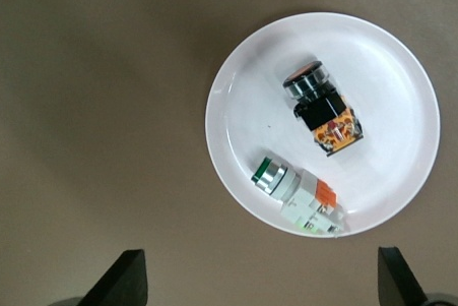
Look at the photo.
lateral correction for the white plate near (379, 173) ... right by 8.9 cm
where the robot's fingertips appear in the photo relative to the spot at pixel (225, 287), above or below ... above
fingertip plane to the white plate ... 16.3 cm
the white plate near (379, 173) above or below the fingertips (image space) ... above
